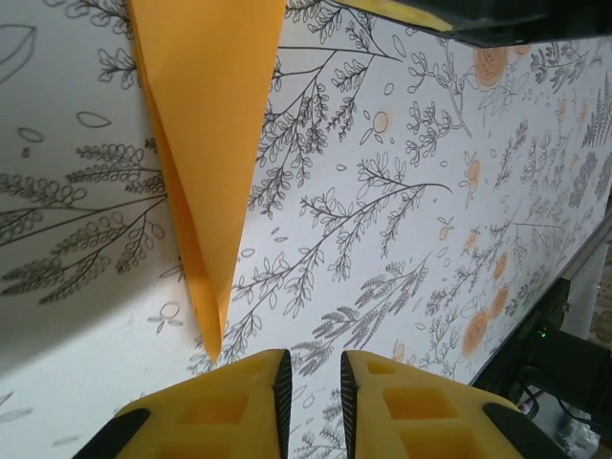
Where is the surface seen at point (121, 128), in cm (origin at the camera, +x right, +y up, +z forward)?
(-4.7, 2.5, 9.3)

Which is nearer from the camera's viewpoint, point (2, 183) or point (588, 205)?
point (2, 183)

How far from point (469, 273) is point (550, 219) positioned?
153mm

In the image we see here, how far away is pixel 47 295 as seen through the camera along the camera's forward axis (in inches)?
3.60

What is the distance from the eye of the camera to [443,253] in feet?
0.728

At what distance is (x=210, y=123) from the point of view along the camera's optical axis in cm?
10.5

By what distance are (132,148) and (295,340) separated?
0.099 m

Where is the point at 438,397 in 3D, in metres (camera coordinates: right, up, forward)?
(0.024, -0.030, 0.067)

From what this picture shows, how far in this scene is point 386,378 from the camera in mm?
73

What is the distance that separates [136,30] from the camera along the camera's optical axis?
0.088 metres

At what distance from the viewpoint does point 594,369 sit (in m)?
0.326

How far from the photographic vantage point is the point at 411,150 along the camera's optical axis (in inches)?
6.88

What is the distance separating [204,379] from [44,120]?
6.7 centimetres

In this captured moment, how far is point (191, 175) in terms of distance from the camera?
105 mm

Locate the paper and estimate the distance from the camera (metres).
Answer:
(215, 143), 0.107 metres

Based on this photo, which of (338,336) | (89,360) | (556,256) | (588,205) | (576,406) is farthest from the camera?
(588,205)

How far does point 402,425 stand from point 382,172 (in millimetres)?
122

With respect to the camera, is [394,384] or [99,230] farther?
[99,230]
